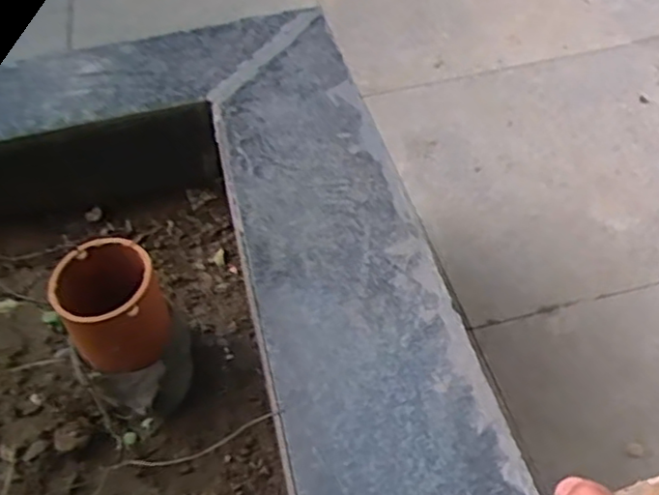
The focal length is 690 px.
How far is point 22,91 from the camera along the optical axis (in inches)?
30.06

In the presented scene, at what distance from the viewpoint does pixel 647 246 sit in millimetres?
1072

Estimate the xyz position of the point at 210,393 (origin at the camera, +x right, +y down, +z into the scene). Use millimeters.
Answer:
(-106, 130, 610)

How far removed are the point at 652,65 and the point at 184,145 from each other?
101.4 centimetres

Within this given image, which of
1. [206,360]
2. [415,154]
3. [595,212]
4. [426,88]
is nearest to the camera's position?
[206,360]

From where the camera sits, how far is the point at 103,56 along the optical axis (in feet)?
2.62

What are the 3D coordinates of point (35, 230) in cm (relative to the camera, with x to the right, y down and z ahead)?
(-33.3, -1.9, 77.6)

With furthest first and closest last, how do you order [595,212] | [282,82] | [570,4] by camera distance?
[570,4] → [595,212] → [282,82]

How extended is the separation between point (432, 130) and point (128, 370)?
0.85 meters

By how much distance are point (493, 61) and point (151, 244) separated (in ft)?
3.05

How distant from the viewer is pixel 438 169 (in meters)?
1.21

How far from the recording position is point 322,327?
1.743 feet

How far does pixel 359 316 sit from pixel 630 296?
2.080 feet

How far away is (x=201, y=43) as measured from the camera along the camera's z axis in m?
0.82

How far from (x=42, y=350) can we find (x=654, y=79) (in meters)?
1.20

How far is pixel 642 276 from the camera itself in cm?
103.3

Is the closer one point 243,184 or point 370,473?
point 370,473

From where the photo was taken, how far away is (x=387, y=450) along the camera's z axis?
463 mm

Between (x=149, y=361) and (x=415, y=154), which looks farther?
(x=415, y=154)

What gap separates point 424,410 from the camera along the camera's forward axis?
479 millimetres

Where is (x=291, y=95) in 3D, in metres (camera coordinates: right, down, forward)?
(-0.040, -0.161, 0.726)

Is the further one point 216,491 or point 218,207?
point 218,207

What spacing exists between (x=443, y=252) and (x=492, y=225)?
0.11 metres
